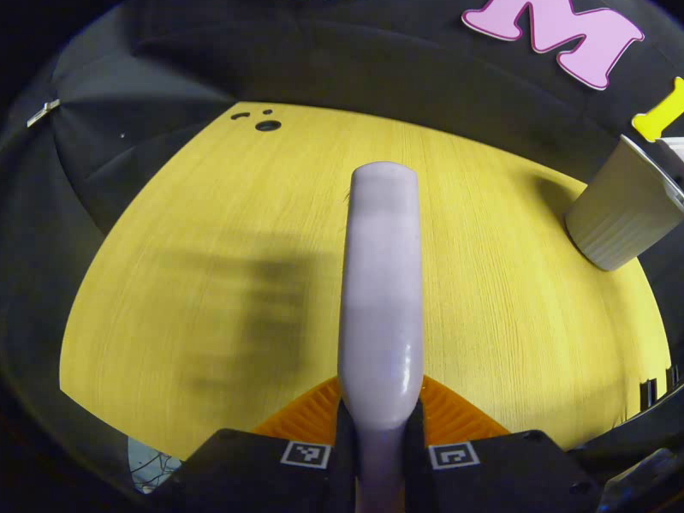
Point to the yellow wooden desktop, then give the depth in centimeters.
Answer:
[514, 299], 31.2 centimeters

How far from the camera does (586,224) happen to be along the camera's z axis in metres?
0.365

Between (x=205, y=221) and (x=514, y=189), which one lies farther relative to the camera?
(x=514, y=189)

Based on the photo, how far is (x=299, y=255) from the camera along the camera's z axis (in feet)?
1.050

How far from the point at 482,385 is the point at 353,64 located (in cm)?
63.1

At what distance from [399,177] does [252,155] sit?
38.0cm

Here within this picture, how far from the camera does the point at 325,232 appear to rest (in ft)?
1.132

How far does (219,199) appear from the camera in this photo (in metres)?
0.361

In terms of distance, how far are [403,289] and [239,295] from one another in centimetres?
22.1

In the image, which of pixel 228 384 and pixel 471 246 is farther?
pixel 471 246

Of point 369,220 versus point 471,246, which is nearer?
point 369,220

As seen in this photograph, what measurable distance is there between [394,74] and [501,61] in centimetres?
21.9

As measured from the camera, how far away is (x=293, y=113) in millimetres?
537

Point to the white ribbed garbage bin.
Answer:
[626,209]

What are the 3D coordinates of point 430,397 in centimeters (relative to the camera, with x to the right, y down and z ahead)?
(3.7, 7.3, 10.3)

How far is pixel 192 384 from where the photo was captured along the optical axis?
218 mm

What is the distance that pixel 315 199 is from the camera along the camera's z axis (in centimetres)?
37.7

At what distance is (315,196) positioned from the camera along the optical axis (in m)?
0.382

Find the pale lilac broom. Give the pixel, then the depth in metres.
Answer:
(382, 282), 0.114 metres

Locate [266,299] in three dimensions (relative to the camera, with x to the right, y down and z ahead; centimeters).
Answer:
(-8.1, 5.1, 28.3)
